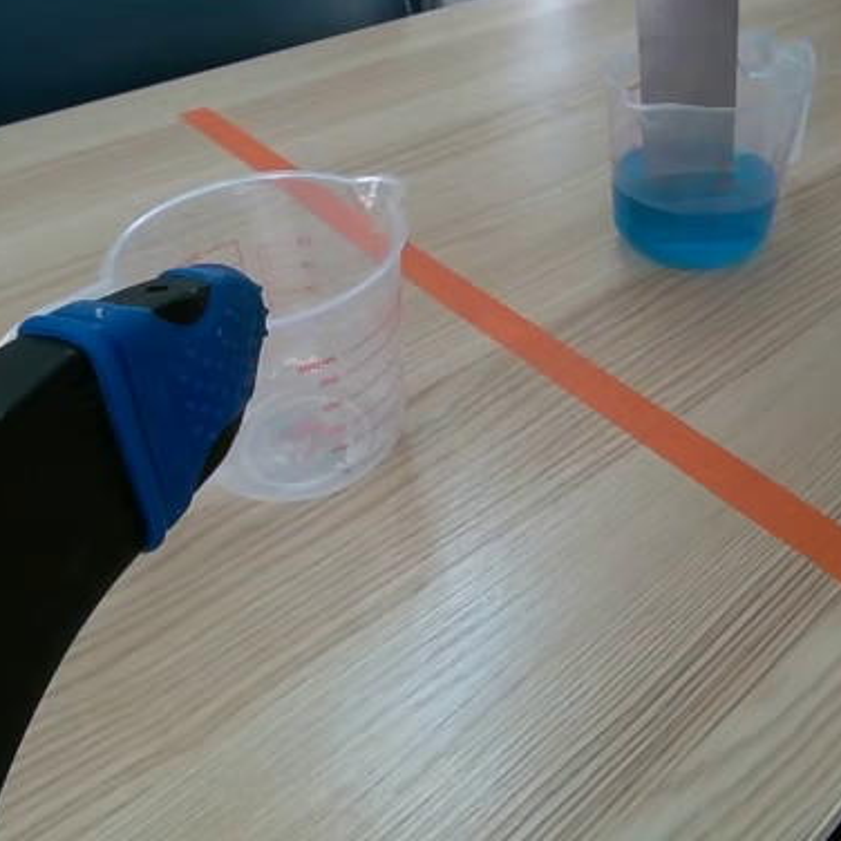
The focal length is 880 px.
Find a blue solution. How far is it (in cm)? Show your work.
Pixel: (692, 220)
Edges: (615, 208), (772, 211)
Span in the image = √((772 − 615)² + (211 − 208)²) = 157 px
Physical span ≈ 7.1 cm
Depth = focal length × physical span ÷ span in the image = 880 × 7.1 ÷ 157 = 39.8 cm
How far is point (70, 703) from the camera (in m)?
0.238
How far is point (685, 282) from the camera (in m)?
0.408
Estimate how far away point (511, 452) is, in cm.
31.8
